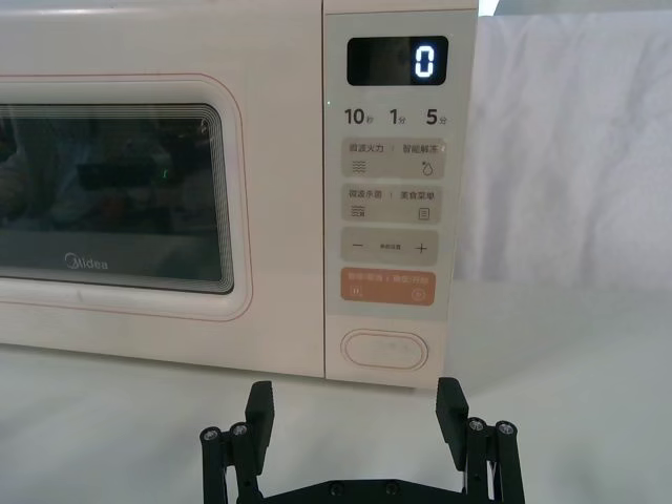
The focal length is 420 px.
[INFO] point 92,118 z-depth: 261mm.
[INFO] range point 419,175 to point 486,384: 175mm.
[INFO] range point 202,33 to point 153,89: 45mm.
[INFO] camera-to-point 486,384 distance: 311mm.
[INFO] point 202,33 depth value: 230mm.
